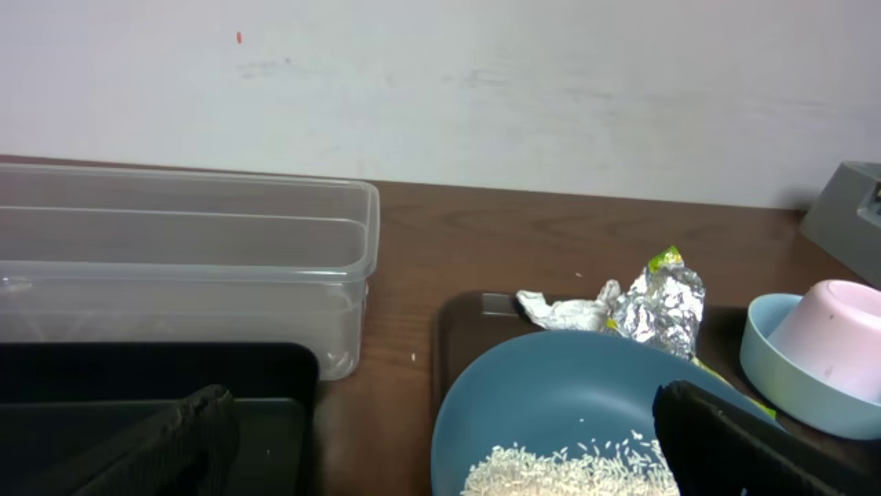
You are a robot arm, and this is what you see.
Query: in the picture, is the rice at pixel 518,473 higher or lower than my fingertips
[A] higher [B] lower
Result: [B] lower
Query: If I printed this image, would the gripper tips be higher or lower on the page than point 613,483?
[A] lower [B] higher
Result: [B] higher
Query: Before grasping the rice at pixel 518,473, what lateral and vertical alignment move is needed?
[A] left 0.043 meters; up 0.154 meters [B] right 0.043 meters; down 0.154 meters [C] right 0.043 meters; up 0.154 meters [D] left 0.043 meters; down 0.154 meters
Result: [B] right 0.043 meters; down 0.154 meters
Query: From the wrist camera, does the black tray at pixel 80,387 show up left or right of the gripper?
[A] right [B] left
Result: [B] left
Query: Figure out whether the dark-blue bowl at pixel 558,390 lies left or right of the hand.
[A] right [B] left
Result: [A] right
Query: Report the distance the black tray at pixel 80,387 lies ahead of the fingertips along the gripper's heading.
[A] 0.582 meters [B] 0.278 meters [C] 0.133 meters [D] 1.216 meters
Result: [C] 0.133 meters
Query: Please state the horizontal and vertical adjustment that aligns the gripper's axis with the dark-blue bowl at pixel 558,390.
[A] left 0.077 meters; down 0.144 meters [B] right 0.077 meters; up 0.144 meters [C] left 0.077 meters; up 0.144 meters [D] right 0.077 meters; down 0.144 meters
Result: [D] right 0.077 meters; down 0.144 meters
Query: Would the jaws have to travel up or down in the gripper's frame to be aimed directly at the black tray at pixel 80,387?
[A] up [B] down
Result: [B] down
